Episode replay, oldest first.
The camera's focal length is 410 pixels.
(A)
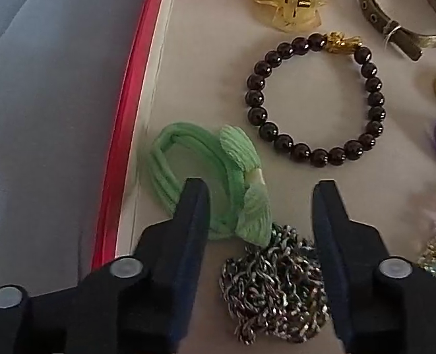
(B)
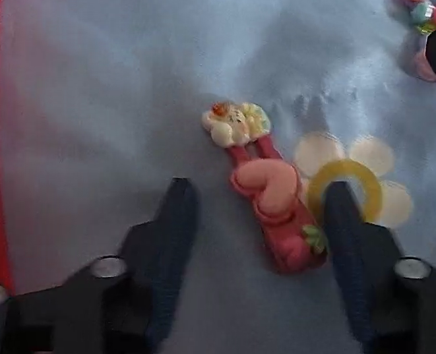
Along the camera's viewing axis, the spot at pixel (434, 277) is 75 millimetres out.
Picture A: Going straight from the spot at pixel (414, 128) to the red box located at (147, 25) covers 124 millimetres.
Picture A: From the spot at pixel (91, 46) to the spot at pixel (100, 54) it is 6 millimetres.
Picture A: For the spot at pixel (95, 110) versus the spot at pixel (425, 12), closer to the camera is the spot at pixel (95, 110).
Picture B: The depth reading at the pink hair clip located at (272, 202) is 116 millimetres.
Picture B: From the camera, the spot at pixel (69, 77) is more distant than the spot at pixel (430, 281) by 59 millimetres.
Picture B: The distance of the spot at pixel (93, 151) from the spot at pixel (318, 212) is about 73 millimetres.
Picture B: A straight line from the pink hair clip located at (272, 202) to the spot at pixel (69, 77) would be 81 millimetres long.
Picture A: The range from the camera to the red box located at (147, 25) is 146 millimetres.
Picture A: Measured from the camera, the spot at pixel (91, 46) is 158 millimetres away.
